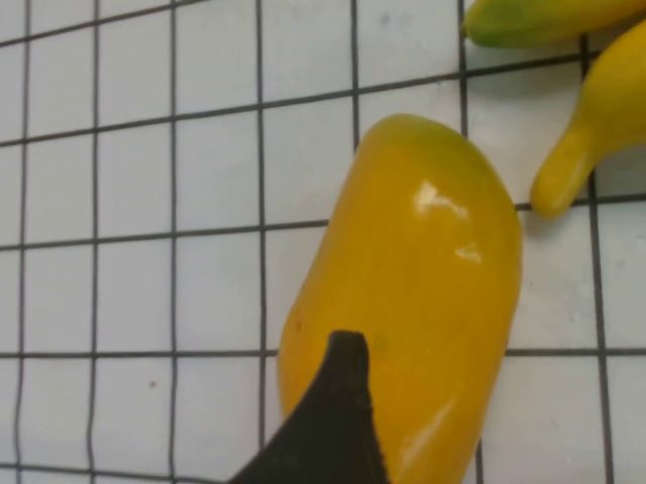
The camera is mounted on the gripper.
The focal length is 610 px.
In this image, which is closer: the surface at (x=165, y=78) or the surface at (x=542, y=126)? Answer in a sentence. The surface at (x=542, y=126) is closest.
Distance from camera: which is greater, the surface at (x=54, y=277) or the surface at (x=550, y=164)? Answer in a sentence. The farther one is the surface at (x=54, y=277).
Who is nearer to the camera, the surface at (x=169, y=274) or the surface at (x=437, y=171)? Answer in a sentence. It looks like the surface at (x=437, y=171) is nearer.
